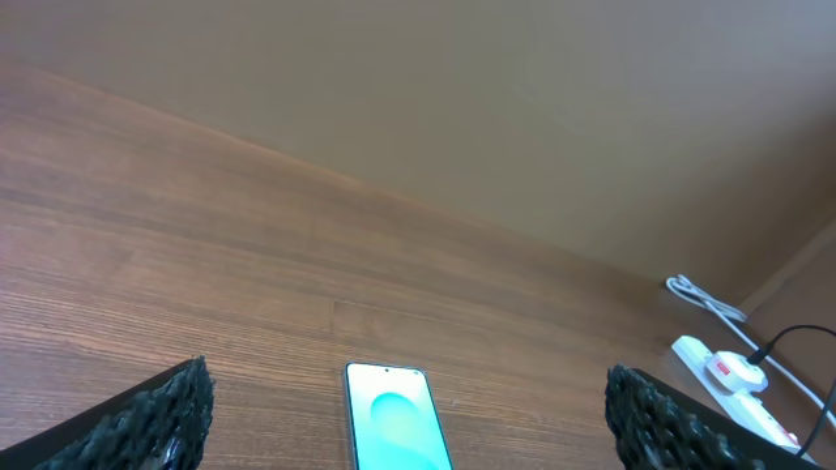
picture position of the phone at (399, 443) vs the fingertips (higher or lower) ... Lower
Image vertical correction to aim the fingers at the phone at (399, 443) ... Down
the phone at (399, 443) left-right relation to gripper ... Left
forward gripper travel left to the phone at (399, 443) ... 12 centimeters
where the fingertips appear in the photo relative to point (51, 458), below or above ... Above
